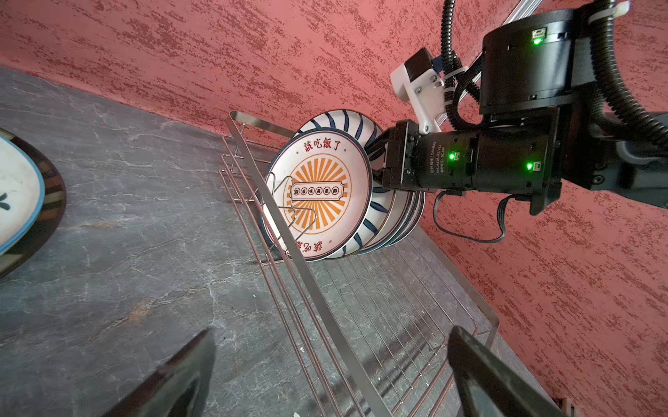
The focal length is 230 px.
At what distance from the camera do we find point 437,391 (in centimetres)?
33.9

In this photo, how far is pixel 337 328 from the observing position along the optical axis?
174 mm

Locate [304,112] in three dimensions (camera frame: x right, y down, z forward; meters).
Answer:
(-0.065, -0.219, 0.581)

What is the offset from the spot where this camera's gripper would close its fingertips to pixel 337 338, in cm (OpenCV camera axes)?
(0.5, 4.0, 8.0)

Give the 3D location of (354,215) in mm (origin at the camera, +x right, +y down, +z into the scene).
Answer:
(29, 10, 303)

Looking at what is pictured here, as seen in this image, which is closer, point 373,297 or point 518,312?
point 373,297

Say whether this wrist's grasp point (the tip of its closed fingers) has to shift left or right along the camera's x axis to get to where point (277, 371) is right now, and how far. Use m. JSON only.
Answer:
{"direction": "left", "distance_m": 0.054}

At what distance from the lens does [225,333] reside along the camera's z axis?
0.236m

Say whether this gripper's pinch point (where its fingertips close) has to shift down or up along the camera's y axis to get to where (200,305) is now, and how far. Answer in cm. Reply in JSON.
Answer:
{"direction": "down", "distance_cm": 4.3}

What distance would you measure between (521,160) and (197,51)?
49.2cm

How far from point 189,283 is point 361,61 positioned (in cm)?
54.9

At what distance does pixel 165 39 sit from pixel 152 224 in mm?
299

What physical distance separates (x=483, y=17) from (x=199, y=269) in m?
0.869

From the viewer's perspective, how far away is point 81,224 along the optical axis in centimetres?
23.0

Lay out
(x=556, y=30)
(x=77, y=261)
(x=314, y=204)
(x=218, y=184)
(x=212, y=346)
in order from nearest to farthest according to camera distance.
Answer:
1. (x=212, y=346)
2. (x=556, y=30)
3. (x=77, y=261)
4. (x=314, y=204)
5. (x=218, y=184)

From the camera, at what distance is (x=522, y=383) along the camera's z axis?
6.6cm

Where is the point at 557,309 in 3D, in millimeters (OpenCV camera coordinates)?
(560, 236, 579)

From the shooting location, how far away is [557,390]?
22.32 inches

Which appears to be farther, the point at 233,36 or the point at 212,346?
the point at 233,36

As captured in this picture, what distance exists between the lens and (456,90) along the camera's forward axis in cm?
24.4

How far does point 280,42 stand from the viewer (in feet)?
1.482

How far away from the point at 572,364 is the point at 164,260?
0.859m

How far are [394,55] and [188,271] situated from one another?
2.023 feet

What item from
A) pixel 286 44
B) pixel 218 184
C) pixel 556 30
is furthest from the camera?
pixel 286 44

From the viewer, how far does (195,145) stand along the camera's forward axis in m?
0.419

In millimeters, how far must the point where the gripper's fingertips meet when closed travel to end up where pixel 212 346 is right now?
47

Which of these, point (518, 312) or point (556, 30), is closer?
point (556, 30)
